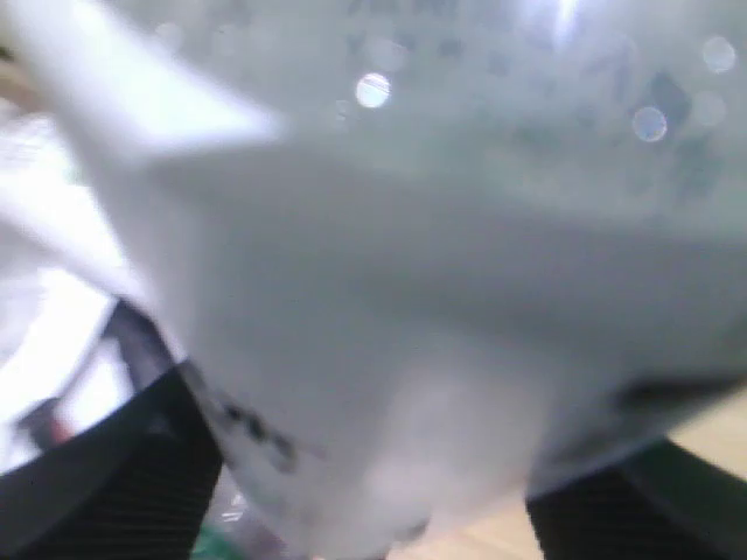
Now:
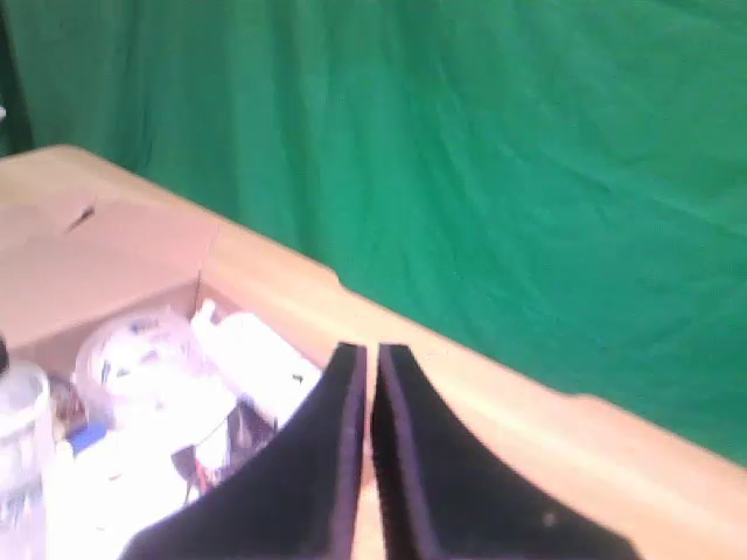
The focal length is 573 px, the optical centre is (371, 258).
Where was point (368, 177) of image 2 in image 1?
out of view
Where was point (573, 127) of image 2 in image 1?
out of view
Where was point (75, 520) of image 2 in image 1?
out of view
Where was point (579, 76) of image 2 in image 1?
out of view
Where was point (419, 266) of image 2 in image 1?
out of view
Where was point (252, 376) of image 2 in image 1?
[79, 227]
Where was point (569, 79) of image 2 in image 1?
out of view
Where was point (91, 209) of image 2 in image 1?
out of view
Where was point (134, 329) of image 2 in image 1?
out of view
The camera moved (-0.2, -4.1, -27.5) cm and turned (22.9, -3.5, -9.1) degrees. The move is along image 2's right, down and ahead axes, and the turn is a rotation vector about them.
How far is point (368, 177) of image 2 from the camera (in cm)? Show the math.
In image 1: out of view, so can't triangulate
Depth ≈ 111.6 cm
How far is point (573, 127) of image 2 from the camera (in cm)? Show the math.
In image 1: out of view, so can't triangulate
Depth ≈ 89.7 cm
